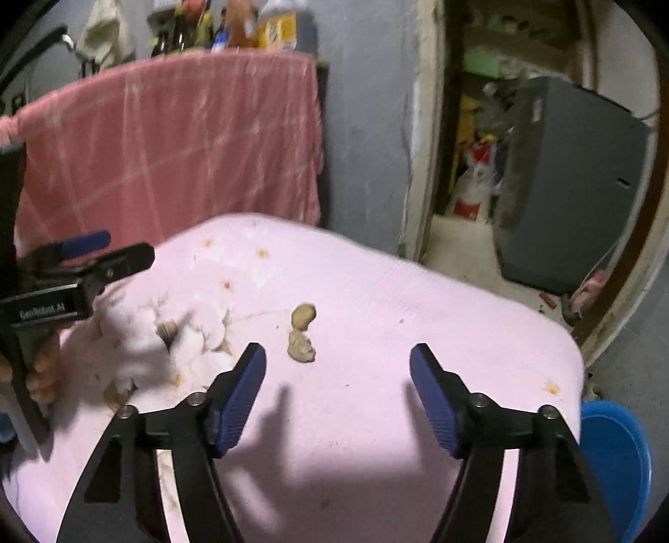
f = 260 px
- what's the real distance the surface at <253, 127> to the surface at <294, 462>
A rough figure will do.
- 0.44 m
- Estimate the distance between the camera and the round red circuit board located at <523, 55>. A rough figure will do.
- I don't see any round red circuit board in this image.
- Need the farther of the surface at <168, 279> and the surface at <503, 168> from the camera.
- The surface at <503, 168>
